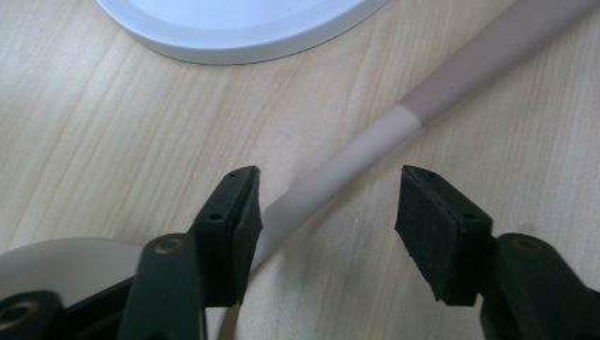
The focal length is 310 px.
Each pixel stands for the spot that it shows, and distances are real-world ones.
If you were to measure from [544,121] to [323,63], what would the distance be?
0.097 meters

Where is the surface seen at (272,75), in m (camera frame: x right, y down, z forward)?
(-0.014, -0.046, 0.151)

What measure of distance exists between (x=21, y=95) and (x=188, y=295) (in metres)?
0.198

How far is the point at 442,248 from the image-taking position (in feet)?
0.241

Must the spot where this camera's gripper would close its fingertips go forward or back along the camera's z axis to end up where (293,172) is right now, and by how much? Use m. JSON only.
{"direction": "forward", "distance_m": 0.025}

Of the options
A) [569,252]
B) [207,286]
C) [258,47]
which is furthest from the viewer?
[258,47]

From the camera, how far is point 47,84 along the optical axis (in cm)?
17.4

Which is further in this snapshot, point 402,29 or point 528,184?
point 402,29

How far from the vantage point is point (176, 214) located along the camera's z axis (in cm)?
14.3

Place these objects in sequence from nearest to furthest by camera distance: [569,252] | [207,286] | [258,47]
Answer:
[207,286] < [569,252] < [258,47]

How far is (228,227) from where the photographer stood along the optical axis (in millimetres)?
70

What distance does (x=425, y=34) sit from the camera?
14.2cm

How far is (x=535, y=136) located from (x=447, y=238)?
8.8cm

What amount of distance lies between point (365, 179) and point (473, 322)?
0.067 meters

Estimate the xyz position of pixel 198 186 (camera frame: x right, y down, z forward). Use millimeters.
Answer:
(-48, 8, 145)

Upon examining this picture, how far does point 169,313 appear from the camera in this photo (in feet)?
0.161

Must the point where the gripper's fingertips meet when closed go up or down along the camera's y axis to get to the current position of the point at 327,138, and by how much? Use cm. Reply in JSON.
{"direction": "up", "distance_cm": 2.2}

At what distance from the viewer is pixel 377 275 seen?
0.124m

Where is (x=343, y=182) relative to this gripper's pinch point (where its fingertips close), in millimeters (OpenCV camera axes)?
(8, -3, 14)

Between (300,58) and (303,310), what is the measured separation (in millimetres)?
115

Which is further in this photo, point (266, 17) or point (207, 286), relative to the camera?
point (266, 17)

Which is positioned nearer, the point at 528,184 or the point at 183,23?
the point at 528,184

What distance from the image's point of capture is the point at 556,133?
12.4 cm

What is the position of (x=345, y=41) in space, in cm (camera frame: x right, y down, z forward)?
(2.2, -6.2, 14.8)

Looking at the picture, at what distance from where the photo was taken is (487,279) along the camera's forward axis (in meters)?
0.068

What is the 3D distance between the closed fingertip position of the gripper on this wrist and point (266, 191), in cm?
3.5

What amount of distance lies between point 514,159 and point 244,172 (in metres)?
0.109
